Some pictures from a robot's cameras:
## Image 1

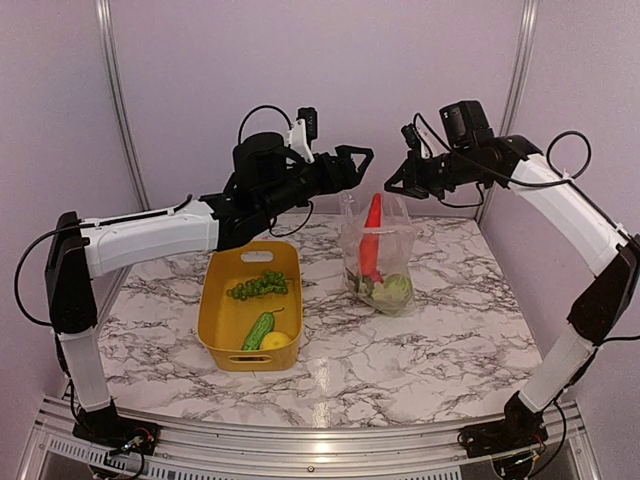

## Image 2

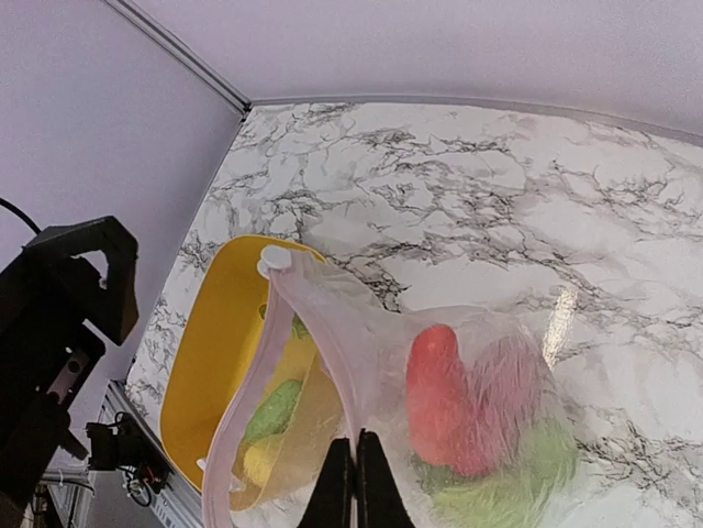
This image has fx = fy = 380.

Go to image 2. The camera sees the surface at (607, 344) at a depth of 31.3 cm.
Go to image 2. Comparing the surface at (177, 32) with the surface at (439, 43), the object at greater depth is the surface at (177, 32).
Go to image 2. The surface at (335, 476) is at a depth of 7.2 cm.
